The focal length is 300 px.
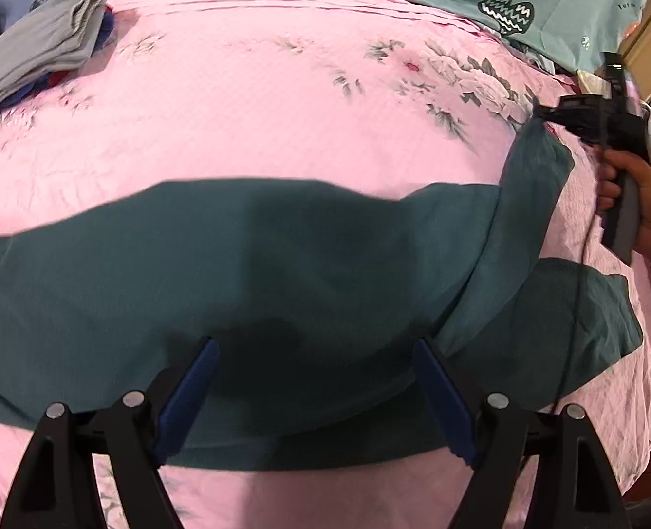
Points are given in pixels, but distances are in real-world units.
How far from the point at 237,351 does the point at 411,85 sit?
11.81 inches

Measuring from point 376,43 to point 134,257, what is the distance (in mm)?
345

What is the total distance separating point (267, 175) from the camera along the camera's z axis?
20.1cm

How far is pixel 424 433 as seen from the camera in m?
0.152

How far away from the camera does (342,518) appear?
129 mm

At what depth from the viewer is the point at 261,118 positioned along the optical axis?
218 mm

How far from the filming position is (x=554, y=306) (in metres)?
0.206

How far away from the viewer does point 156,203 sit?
0.166 metres

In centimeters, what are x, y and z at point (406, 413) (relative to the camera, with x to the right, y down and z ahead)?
(4.7, 8.5, 15.2)

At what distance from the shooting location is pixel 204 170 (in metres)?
0.194

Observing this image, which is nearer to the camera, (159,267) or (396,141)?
(159,267)

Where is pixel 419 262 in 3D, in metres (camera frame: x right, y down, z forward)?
(0.058, -0.001, 0.180)

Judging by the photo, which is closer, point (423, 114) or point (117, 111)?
point (117, 111)

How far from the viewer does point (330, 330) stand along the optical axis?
0.515 feet

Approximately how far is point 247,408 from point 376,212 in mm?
140

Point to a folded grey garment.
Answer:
(37, 52)

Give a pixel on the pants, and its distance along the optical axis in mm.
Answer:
(227, 282), 157 mm

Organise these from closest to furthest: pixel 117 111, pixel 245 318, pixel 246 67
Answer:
pixel 245 318
pixel 117 111
pixel 246 67

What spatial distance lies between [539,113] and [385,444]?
0.415 m
